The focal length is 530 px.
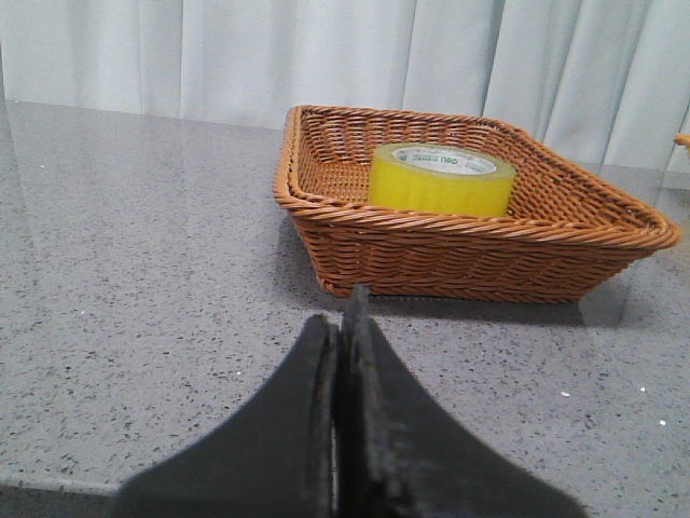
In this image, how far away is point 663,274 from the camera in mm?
414

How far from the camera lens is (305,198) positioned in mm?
285

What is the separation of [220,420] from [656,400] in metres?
0.211

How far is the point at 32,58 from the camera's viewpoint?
29.01 inches

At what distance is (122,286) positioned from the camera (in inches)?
12.44

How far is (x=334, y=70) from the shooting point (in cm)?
74.0

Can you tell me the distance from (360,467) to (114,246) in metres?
0.332

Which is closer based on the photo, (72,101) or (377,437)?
(377,437)

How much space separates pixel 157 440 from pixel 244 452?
165mm

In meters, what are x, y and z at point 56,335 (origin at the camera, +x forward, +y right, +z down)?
(0.265, -0.144, 0.050)

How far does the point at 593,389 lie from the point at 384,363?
0.714 feet

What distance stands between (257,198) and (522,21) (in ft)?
1.478

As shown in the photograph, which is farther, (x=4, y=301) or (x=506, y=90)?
(x=506, y=90)

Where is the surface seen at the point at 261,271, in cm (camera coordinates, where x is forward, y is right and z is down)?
(35.1, -5.6, 2.4)

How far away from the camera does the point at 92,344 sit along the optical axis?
0.262 metres

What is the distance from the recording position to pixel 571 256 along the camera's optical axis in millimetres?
301

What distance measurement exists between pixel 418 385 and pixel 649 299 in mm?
346

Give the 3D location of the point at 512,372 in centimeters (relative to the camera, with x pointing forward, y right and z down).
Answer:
(27.4, 8.6, 7.1)

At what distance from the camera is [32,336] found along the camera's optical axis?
263 mm

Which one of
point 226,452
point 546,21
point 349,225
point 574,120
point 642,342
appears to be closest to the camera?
point 226,452

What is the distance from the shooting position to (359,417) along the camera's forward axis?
0.084 m

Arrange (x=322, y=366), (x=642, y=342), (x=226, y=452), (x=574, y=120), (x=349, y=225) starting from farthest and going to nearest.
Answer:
1. (x=574, y=120)
2. (x=642, y=342)
3. (x=349, y=225)
4. (x=322, y=366)
5. (x=226, y=452)
